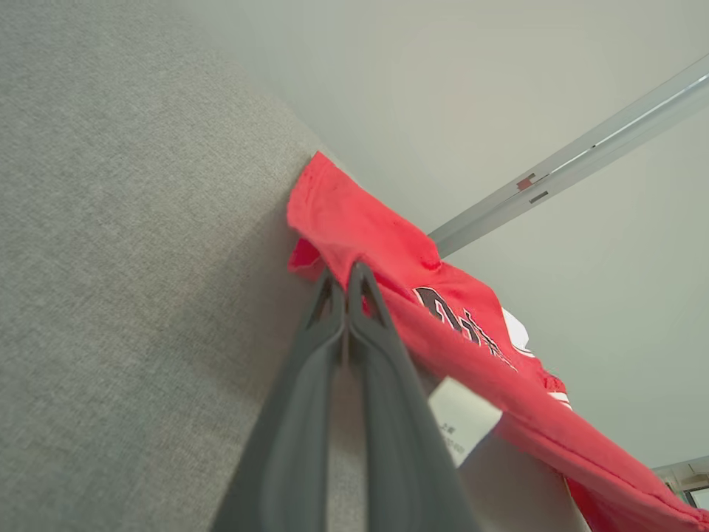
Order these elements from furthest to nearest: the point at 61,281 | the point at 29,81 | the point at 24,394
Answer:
the point at 29,81 → the point at 61,281 → the point at 24,394

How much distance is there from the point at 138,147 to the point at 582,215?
0.779 metres

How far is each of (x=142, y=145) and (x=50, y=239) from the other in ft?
0.272

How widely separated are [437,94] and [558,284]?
0.502 m

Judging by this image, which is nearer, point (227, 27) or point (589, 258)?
point (227, 27)

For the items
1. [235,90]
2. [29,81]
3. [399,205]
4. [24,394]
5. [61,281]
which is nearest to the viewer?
[24,394]

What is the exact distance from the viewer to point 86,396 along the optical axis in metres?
0.127

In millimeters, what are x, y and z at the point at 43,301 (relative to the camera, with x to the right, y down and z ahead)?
(-119, 14, 129)

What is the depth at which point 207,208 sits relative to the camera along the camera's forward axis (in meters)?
0.209

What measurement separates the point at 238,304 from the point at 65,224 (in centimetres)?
8.7

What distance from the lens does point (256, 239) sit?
22.7cm

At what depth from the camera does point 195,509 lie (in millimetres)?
137

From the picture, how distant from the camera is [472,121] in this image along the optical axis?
0.642 m

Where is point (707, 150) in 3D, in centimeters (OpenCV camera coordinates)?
(61.6, -20.1, 62.6)

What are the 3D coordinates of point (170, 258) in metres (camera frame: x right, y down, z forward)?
(-0.093, -0.004, 0.176)

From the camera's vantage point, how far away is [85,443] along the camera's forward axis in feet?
0.396

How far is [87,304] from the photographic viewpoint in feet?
0.459

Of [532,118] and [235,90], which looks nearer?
[235,90]

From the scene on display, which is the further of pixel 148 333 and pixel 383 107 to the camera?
pixel 383 107

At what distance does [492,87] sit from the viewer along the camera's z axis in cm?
60.6

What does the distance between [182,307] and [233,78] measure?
0.242 m

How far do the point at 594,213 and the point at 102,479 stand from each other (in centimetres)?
83.7

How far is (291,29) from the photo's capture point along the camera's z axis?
0.588 metres
